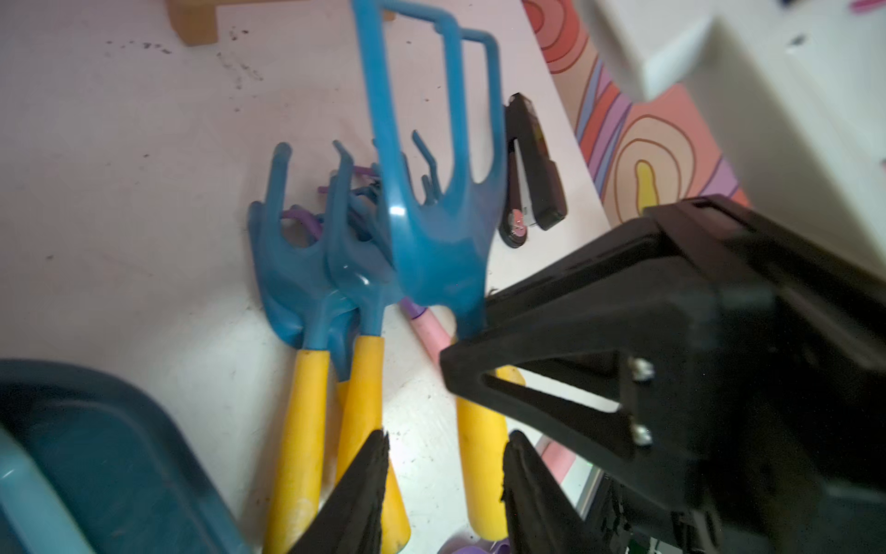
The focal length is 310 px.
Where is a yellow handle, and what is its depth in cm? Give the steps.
Pixel: (300, 462)
Edge pixels: (280, 449), (323, 457)
Span in the image = √((323 - 280)² + (457 - 449)²) = 44 px
Actual span ≈ 2.2 cm
Depth = focal length · actual span / span in the image = 310 · 2.2 / 44 = 15.5 cm
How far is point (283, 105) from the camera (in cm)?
21.1
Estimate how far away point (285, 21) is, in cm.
22.2
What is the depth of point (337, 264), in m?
0.176
